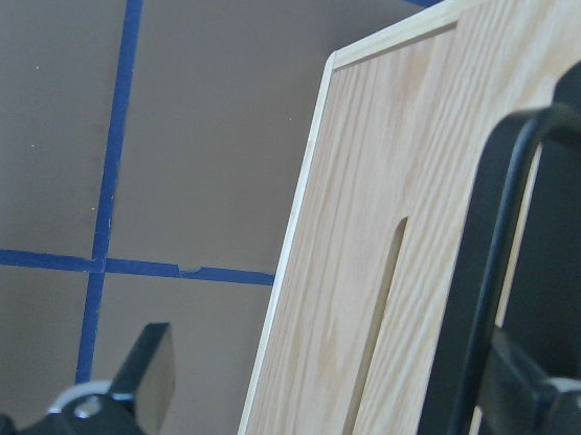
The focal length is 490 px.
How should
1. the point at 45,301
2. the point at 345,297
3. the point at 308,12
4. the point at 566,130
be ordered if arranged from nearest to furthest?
the point at 566,130 → the point at 345,297 → the point at 45,301 → the point at 308,12

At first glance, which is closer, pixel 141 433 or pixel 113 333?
pixel 141 433

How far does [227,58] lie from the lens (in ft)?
1.120

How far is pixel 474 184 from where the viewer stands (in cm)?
13.7

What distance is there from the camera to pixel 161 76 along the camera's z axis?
328 millimetres

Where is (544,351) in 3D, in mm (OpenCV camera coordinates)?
(74, 39, 143)

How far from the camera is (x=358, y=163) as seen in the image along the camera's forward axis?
28.6cm

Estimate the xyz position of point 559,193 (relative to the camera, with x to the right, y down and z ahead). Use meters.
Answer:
(0.080, -0.007, 0.147)

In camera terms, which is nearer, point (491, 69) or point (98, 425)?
point (98, 425)

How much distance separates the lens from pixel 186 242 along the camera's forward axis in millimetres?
349

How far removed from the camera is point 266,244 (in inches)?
14.54

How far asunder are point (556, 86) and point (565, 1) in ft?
0.134

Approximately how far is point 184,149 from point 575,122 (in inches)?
10.04

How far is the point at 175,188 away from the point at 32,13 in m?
0.138

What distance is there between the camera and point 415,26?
26.0 centimetres

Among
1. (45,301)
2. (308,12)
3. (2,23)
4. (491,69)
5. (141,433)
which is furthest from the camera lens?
(308,12)

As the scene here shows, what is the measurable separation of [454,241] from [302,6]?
233 mm

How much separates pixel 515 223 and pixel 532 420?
4.8 cm

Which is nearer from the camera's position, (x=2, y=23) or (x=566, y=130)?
(x=566, y=130)

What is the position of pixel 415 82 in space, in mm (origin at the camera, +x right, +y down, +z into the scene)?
(63, -68, 247)

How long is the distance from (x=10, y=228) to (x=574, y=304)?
0.310m

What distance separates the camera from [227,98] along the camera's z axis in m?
0.345

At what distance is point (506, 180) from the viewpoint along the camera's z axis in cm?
12.6
